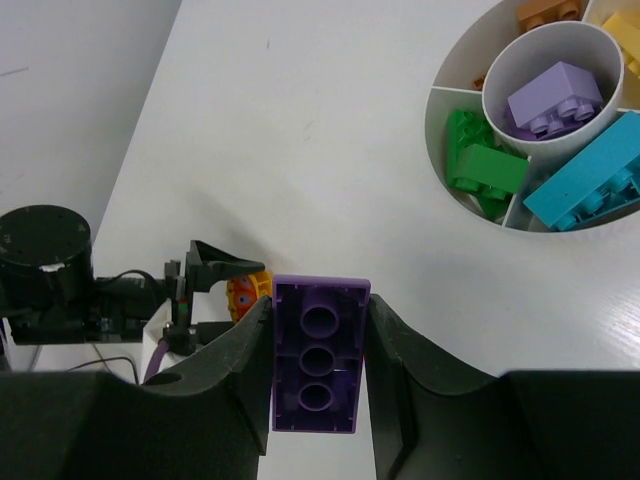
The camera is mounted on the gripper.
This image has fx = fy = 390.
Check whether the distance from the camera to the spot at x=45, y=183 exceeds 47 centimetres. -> yep
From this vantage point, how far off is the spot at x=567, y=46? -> 20.3 centimetres, roughly.
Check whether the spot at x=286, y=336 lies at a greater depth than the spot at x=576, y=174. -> nope
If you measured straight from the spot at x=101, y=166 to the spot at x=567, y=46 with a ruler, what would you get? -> It's about 75.1 centimetres.
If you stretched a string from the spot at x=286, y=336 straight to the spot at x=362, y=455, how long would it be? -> Somewhere around 28.0 centimetres.
